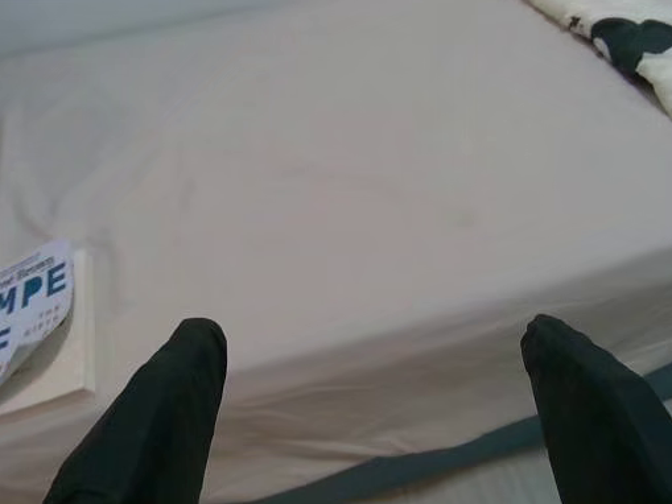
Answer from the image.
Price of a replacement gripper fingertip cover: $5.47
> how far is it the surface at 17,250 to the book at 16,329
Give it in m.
0.146 m
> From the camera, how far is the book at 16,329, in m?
0.579 m
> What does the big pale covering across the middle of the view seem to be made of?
It seems to be made of thin, slightly wrinkled fabric.
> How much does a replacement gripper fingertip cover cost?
A replacement gripper fingertip cover costs $5.47.
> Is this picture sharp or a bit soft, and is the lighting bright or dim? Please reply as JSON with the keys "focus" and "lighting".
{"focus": "a bit soft", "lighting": "dim"}
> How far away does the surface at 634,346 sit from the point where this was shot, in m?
0.653 m
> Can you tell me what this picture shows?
Two dark gripper fingers reach over a flat surface covered in pale cloth, with a printed paper on a pale block at the left and a black-and-white item in the top right corner.
